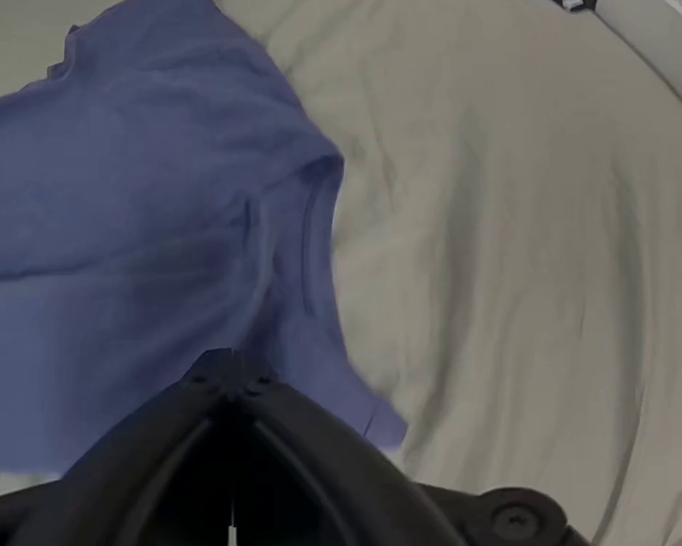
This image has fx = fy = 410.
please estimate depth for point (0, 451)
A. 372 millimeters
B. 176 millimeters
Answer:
B.
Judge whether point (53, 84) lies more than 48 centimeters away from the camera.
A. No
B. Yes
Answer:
A.
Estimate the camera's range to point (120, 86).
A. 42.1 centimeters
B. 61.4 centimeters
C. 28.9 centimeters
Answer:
C.
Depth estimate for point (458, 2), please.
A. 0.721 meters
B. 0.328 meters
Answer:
B.
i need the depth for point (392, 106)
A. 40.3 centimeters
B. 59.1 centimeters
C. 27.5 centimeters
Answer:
C.
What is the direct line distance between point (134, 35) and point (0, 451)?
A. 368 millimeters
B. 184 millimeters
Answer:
A.
